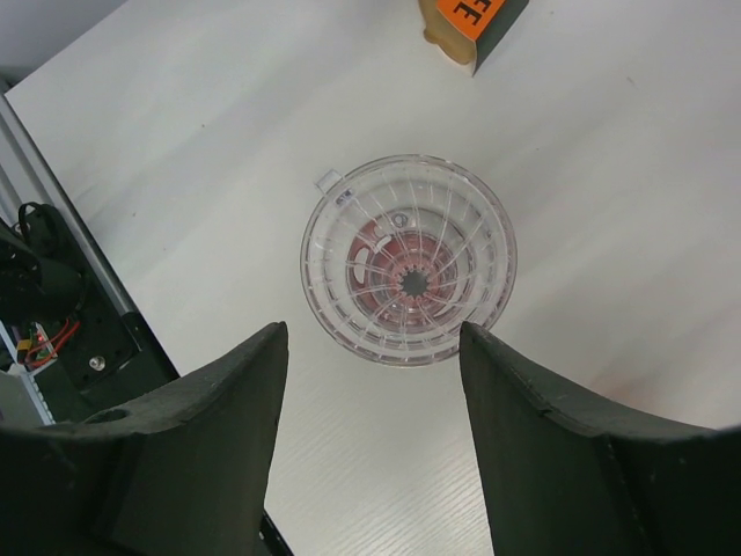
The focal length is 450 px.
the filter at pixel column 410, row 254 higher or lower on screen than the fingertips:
higher
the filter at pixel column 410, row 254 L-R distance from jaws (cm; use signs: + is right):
2.3
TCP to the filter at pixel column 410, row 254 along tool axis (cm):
10.8
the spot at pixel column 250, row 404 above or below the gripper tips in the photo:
below
